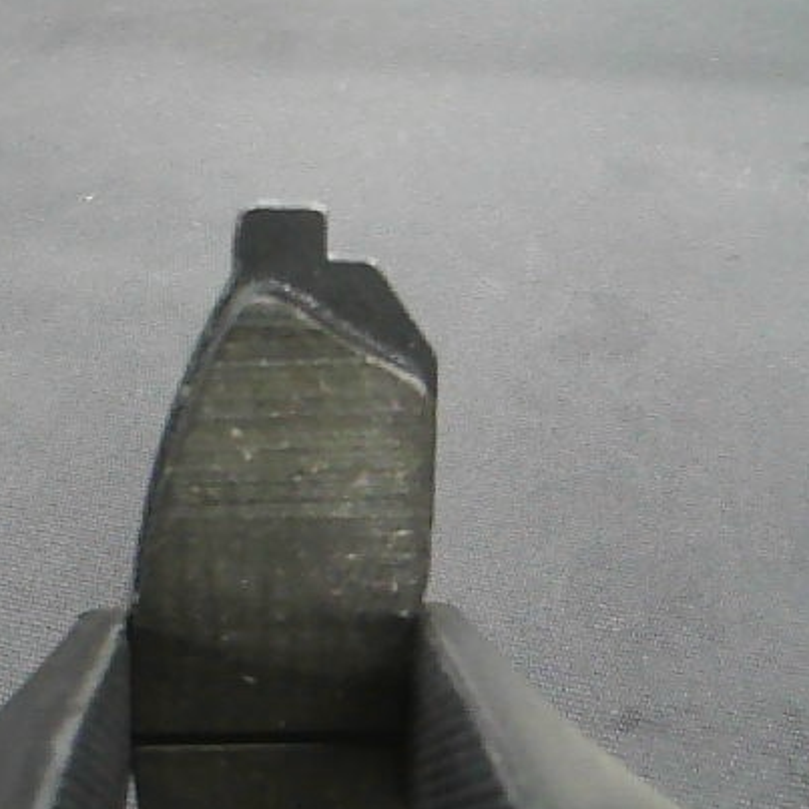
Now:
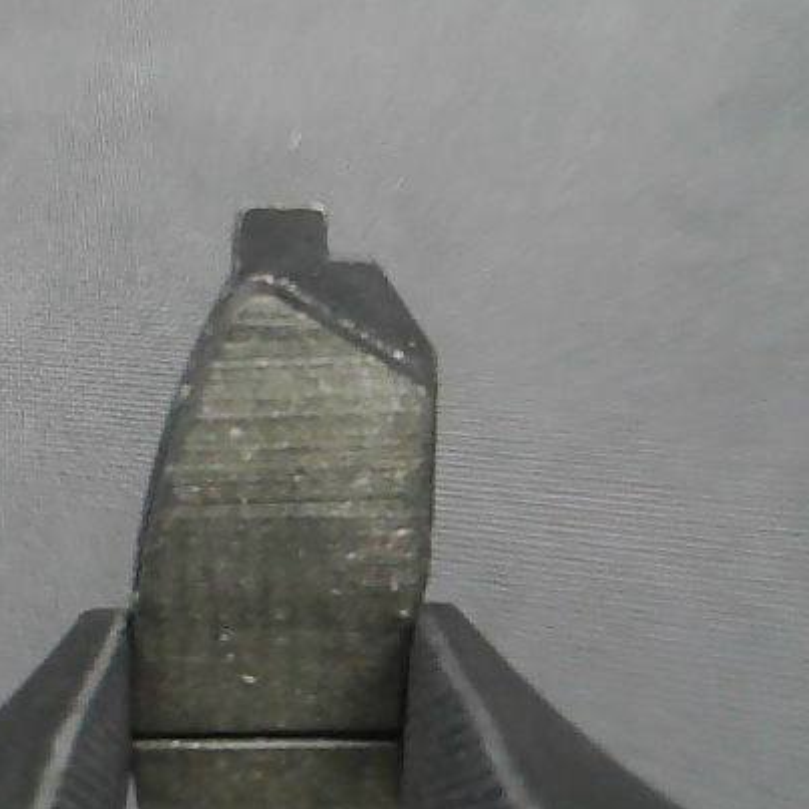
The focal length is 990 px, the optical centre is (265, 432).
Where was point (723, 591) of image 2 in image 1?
[530, 619]
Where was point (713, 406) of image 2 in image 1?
[534, 509]
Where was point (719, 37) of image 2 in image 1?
[559, 307]
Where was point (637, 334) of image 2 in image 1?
[487, 463]
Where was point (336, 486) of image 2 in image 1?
moved
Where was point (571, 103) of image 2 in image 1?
[457, 330]
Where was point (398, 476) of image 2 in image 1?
moved
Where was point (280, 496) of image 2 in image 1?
moved
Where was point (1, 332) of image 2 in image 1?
[27, 416]
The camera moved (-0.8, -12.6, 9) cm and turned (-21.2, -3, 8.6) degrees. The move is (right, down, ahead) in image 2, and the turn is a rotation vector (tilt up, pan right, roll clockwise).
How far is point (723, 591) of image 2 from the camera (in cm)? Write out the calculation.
Match in image 1: (530, 619)
Lens distortion: small
Corrected for the turn = (530, 619) rotated by (21.2, 3, -8.6) degrees = (586, 203)
Disparity in y = 203 - 591 = -388 px
Pixels from centre = 203 - 432 = -229 px
Depth = (focal length · move down - pixels from centre · move ahead) / disparity = (990 · (-12.6) - (-229) · 9) / (-388) = (-12474 - (-2061)) / (-388) = -10413 / (-388) = 26.8 cm
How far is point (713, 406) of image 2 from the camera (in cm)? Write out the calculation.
Match in image 1: (534, 509)
Lens distortion: small
Corrected for the turn = (534, 509) rotated by (21.2, 3, -8.6) degrees = (586, 84)
Disparity in y = 84 - 406 = -322 px
Pixels from centre = 84 - 432 = -348 px
Depth = (focal length · move down - pixels from centre · move ahead) / disparity = (990 · (-12.6) - (-348) · 9) / (-322) = (-12474 - (-3132)) / (-322) = -9342 / (-322) = 29.0 cm
